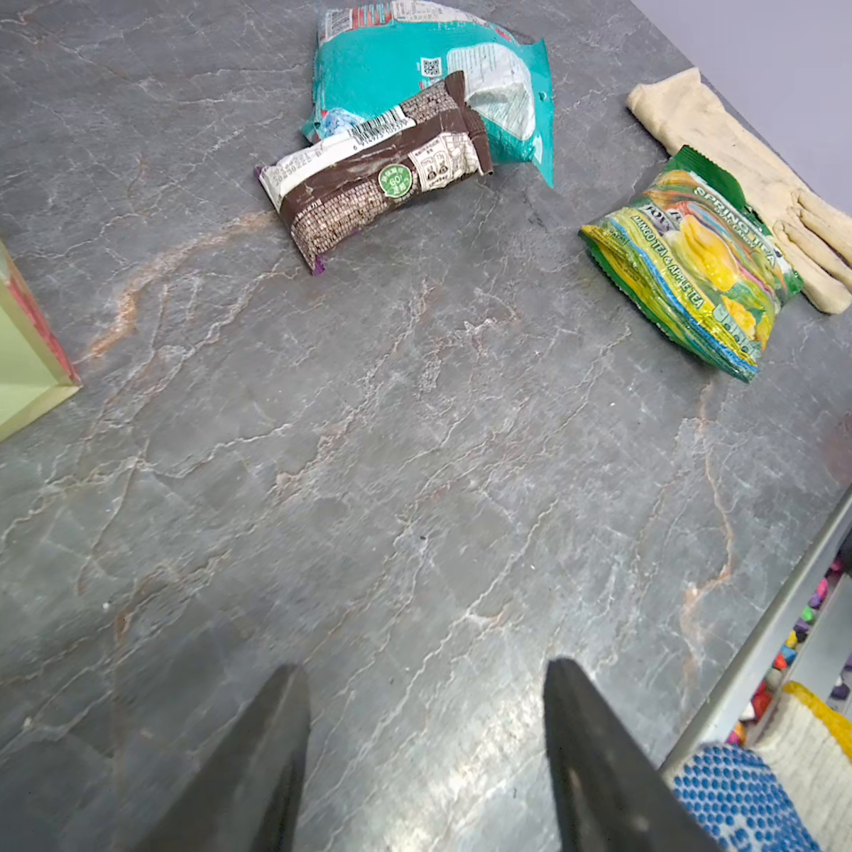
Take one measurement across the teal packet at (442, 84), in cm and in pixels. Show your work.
Real size ≈ 15.0 cm
Edges: (315, 61), (552, 104)
Size in pixels = sqrt((552 - 315)^2 + (104 - 61)^2) = 241 px
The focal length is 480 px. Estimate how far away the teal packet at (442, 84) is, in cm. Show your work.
Depth = focal length * real size / size in pixels = 480 * 15.0 / 241 = 29.9 cm
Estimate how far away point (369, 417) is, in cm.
22.0
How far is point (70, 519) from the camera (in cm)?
16.8
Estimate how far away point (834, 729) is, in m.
0.214
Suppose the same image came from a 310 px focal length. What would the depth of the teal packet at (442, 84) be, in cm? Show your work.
Depth = focal length * real size / size in pixels = 310 * 15.0 / 241 = 19.3 cm
